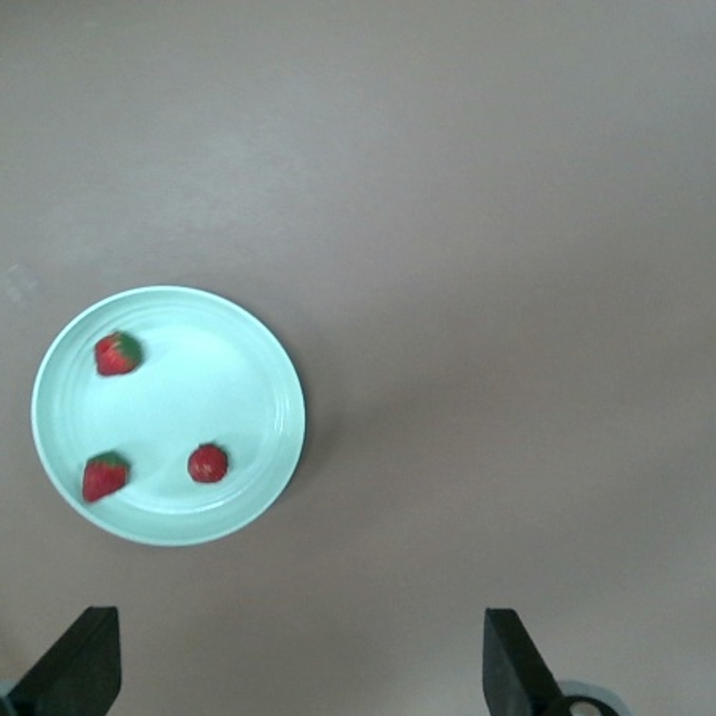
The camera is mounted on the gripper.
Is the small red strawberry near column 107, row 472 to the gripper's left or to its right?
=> Left.
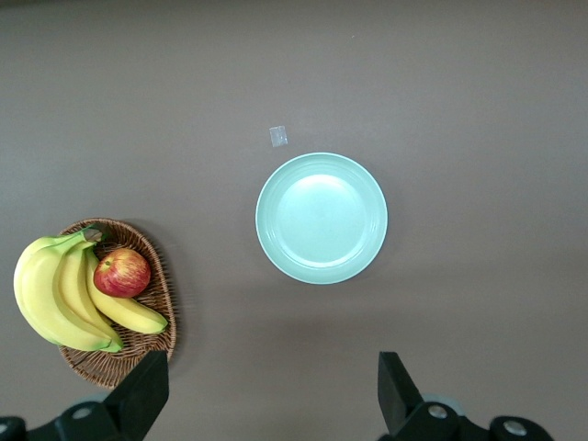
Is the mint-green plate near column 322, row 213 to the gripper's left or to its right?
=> Right.
